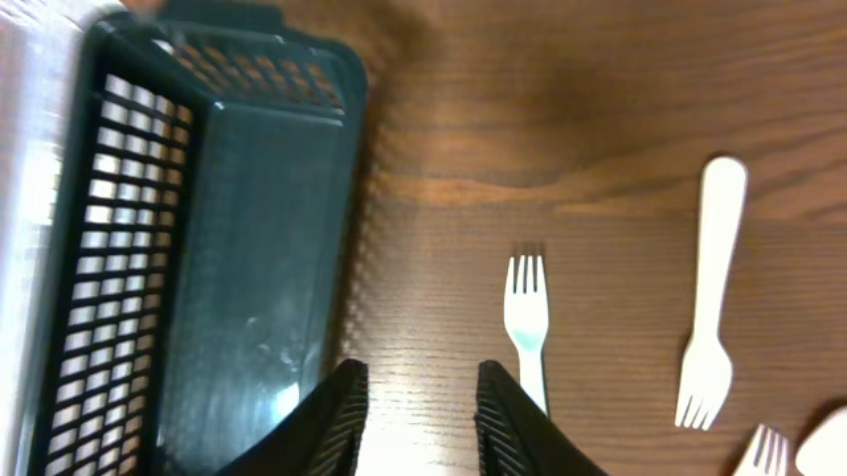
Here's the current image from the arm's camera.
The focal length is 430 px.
Question: Does the white handle at <724, 173> surpass 3 centimeters in width? Answer yes or no.
Answer: No.

Question: How long would the white handle at <724, 173> be if I held it up to a ruler?
Answer: ~10.1 centimeters.

Question: Camera distance of the white fork at <765, 455>?
Answer: ~24.9 centimeters.

